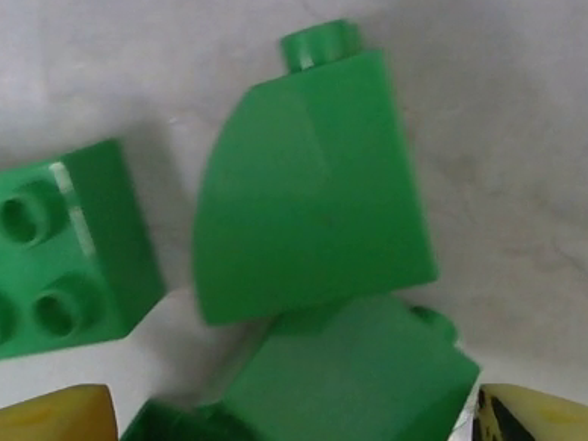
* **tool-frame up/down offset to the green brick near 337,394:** 0.7 cm up.
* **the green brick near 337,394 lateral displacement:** 0.6 cm right.
